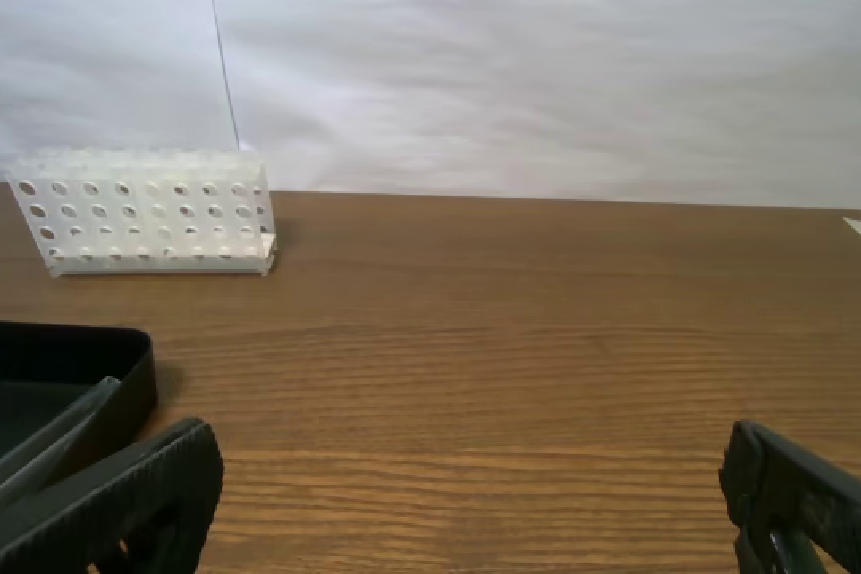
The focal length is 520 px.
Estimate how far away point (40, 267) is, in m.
0.45
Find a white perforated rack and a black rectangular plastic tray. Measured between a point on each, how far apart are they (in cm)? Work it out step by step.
White perforated rack: at (158, 209), depth: about 41.7 cm
Black rectangular plastic tray: at (48, 361), depth: about 31.9 cm
Offset in the image plane: about 11.0 cm
Depth offset = 41.7 - 31.9 = 9.8 cm
Total distance = sqrt(offset in the image plane^2 + depth offset^2) = sqrt(11.0^2 + 9.8^2) = 14.7 cm
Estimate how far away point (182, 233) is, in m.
0.43
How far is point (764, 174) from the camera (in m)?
0.63
